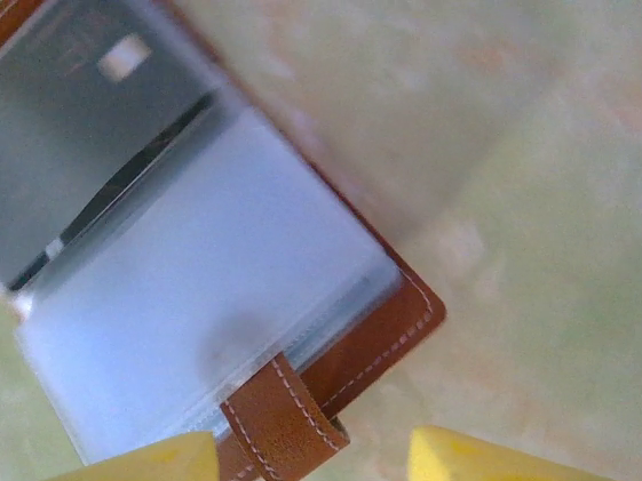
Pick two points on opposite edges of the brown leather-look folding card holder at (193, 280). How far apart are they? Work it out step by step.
Physical size ≈ 9.6 cm
Edge pixels: (25, 354), (277, 131)
Size in pixels = √((277 - 25)² + (354 - 131)²) = 337 px
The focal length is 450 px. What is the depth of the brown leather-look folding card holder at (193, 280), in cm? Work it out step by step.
Distance from the camera = focal length × physical size / size in pixels = 450 × 9.6 / 337 = 12.8 cm
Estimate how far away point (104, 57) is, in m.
0.127
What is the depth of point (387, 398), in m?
0.134
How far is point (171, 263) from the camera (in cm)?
11.9
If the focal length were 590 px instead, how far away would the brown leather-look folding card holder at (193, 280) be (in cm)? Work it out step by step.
Distance from the camera = focal length × physical size / size in pixels = 590 × 9.6 / 337 = 16.8 cm
